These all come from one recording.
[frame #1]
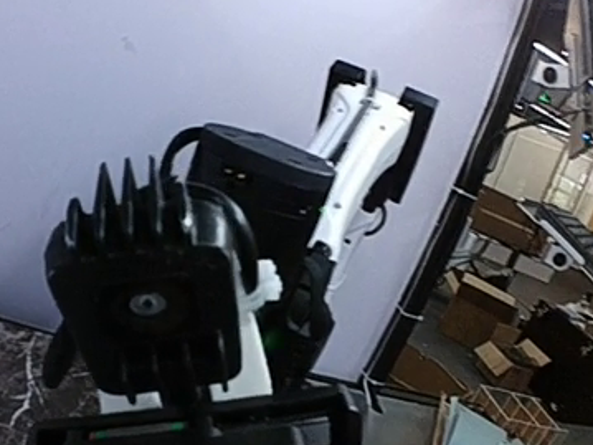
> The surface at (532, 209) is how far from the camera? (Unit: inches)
Close to 30.1 in.
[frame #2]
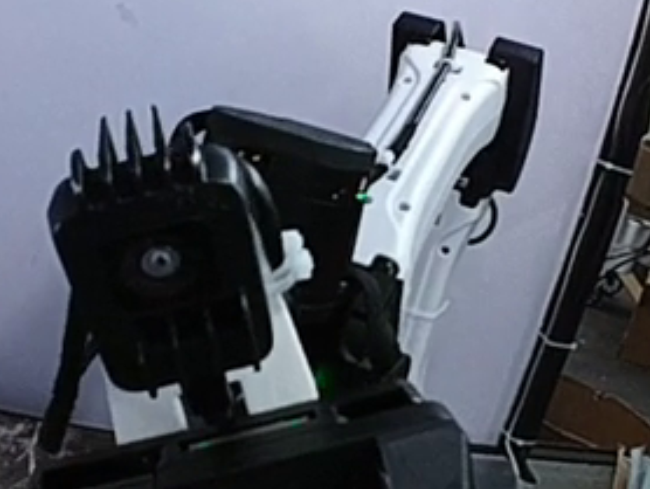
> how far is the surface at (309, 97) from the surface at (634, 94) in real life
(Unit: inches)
Approximately 13.3 in.
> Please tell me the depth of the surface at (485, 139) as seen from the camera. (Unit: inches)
It's 17.5 in away.
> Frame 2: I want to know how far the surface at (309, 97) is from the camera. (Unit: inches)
Close to 29.5 in.
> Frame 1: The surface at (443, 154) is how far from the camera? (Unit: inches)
I'd say 31.8 in.
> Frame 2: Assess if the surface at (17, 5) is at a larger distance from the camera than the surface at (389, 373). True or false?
True
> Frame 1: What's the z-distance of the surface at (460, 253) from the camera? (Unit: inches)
Around 33.0 in.
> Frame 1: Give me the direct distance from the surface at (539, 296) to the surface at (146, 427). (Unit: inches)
About 169.3 in apart.
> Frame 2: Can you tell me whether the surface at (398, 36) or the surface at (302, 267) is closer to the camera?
Should be the surface at (302, 267).
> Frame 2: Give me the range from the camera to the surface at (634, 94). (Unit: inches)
The surface at (634, 94) sits about 30.9 in away.
